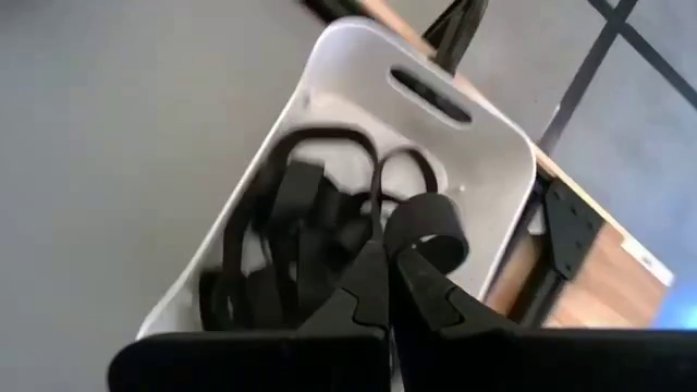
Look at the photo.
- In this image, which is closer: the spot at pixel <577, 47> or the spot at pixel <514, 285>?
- the spot at pixel <514, 285>
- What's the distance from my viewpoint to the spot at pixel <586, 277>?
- 30 cm
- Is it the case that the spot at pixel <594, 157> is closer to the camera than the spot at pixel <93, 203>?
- no
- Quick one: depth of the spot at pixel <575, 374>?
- 4 cm
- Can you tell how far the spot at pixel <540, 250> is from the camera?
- 28 cm
